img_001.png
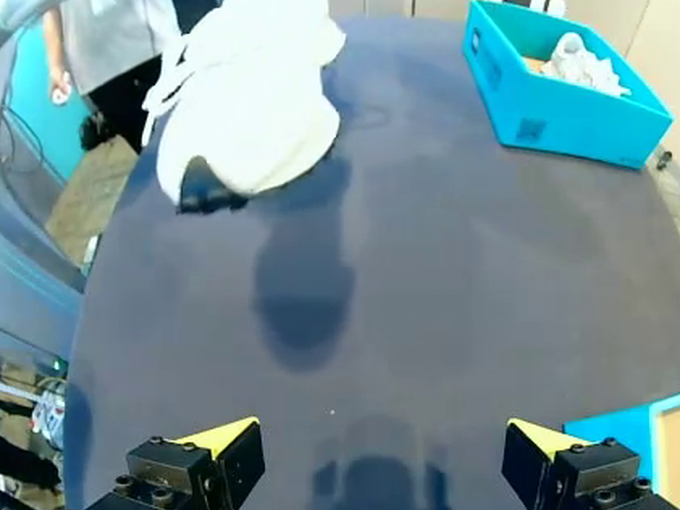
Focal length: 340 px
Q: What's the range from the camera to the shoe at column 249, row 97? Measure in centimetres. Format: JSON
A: {"answer_cm": 13.6}
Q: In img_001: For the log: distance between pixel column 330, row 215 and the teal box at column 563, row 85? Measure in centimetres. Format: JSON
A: {"answer_cm": 36.9}
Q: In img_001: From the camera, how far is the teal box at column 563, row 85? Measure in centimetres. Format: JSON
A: {"answer_cm": 35.0}
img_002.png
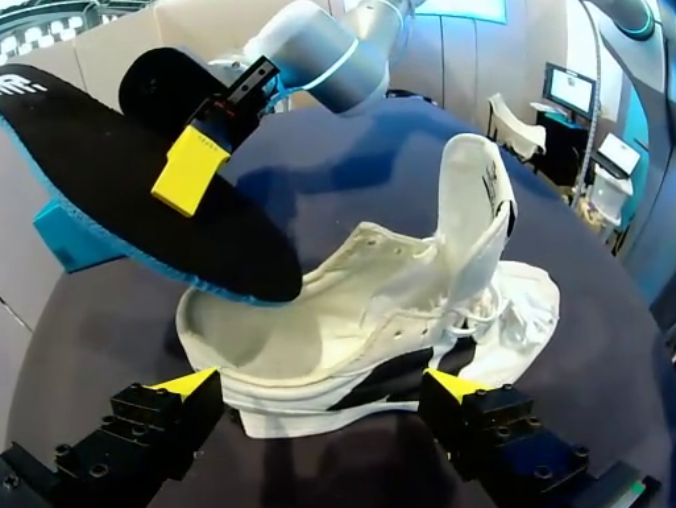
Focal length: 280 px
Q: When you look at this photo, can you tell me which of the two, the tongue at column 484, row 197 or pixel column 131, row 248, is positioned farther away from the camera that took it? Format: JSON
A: {"answer": "tongue at column 484, row 197"}
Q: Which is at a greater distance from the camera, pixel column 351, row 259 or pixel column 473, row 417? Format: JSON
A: {"answer": "pixel column 351, row 259"}
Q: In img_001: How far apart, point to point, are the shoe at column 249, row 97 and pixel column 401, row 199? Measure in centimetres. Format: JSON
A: {"answer_cm": 31.7}
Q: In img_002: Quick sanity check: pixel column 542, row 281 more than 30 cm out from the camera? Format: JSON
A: {"answer": false}
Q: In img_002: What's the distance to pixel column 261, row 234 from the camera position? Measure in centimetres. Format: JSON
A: {"answer_cm": 13.6}
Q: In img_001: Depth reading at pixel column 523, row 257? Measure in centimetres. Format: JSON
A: {"answer_cm": 37.1}
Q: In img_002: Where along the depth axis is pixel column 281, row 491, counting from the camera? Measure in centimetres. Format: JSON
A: {"answer_cm": 14.2}
